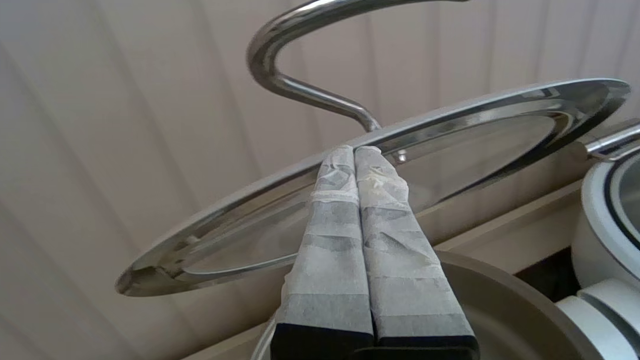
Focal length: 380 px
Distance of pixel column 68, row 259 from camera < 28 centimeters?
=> No.
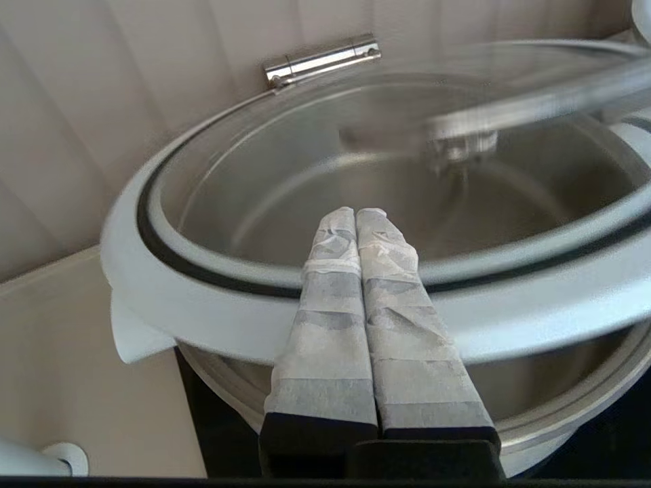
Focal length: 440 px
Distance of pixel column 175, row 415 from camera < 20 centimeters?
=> No.
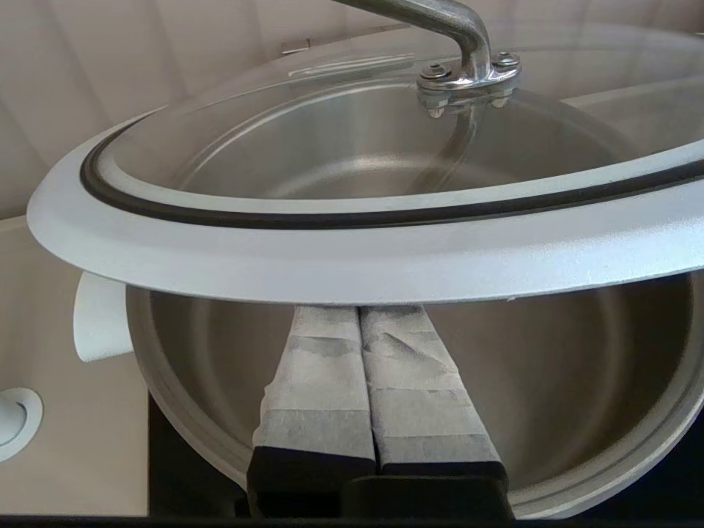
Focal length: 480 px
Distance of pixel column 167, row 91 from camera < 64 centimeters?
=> Yes.
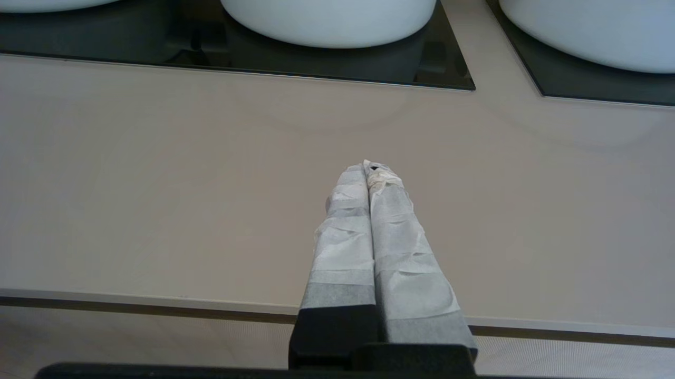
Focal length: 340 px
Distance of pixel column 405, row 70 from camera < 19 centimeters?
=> No.
